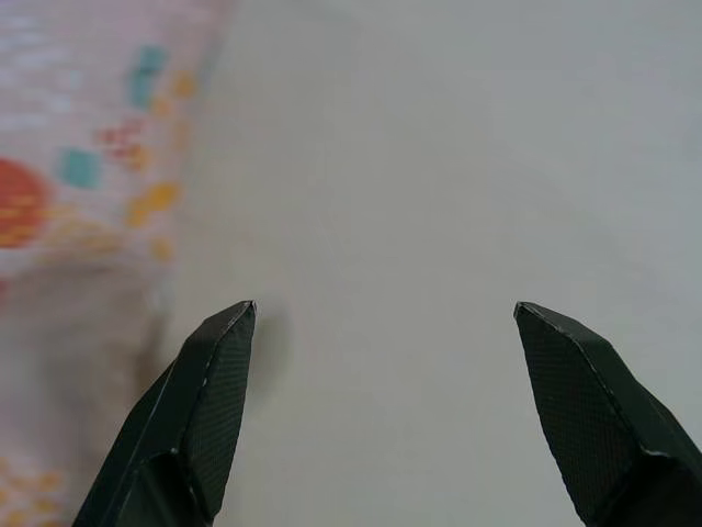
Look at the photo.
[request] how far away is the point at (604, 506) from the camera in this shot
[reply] 7.3 cm
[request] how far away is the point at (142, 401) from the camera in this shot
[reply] 7.2 cm
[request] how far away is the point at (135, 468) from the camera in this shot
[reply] 6.3 cm
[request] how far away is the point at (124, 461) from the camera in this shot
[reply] 6.4 cm
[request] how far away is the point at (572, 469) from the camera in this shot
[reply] 8.4 cm
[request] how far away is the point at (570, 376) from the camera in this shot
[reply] 8.5 cm
